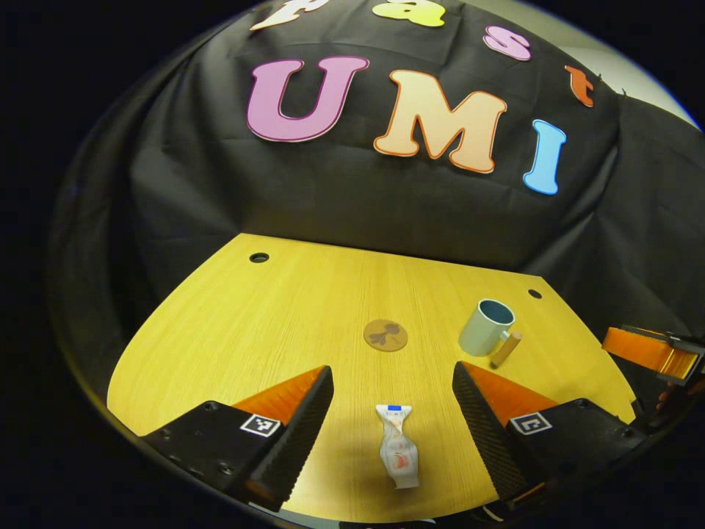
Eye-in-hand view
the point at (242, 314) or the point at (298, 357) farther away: point at (242, 314)
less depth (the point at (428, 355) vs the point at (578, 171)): point at (428, 355)
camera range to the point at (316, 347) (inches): 14.4
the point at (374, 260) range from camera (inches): 26.8
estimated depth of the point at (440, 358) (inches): 14.2
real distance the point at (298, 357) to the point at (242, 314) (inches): 6.0
